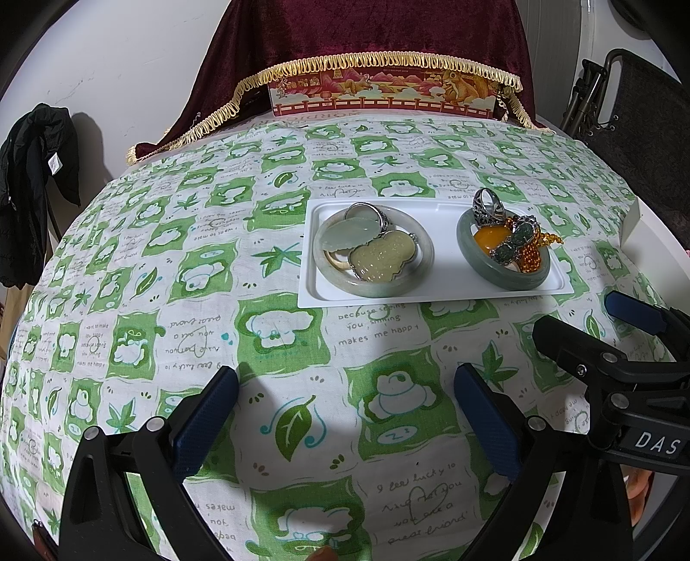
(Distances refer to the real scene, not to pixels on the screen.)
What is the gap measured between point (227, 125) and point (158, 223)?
28.4cm

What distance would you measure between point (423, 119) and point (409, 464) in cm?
39.3

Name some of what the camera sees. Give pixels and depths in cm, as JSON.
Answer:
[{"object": "tray", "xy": [436, 298], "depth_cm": 13.5}]

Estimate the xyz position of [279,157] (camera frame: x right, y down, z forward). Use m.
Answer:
(-0.067, -0.135, 0.234)

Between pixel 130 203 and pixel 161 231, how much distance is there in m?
0.120

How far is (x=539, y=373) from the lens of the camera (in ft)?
0.351

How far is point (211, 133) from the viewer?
0.342 m

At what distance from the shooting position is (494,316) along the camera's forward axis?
12.8cm

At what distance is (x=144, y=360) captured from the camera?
0.111m

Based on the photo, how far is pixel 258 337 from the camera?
0.122m

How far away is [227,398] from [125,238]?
0.656 ft

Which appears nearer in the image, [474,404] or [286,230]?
[474,404]

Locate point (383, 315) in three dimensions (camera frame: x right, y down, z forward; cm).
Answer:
(1.8, 1.1, 13.1)

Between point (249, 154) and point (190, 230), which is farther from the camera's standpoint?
point (249, 154)

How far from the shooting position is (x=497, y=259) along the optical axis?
0.139 m

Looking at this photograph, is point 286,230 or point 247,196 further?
point 247,196

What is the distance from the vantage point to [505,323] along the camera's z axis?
12.5 cm

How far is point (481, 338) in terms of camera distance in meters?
0.121
